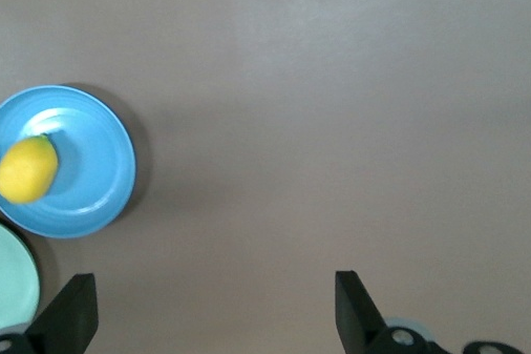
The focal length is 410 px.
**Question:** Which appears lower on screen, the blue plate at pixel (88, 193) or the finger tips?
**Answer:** the finger tips

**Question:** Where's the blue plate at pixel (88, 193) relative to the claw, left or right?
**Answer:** left

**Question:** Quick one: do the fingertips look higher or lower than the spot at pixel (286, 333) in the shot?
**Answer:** higher

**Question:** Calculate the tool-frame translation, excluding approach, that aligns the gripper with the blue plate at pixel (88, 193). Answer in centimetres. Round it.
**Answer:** left by 19 cm; down by 7 cm

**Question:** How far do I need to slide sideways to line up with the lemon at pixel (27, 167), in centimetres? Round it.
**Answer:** left by 25 cm

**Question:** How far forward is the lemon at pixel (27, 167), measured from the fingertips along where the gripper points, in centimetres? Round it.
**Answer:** 33 cm

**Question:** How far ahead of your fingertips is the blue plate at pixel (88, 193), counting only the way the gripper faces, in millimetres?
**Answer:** 373 mm

